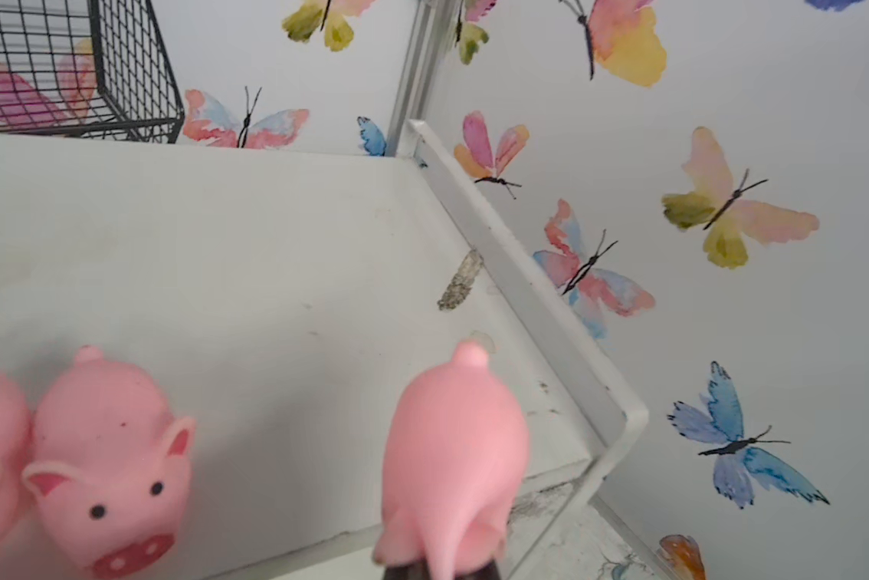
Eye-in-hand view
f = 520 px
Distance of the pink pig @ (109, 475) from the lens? 10.9 cm
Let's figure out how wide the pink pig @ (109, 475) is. 3.9 cm
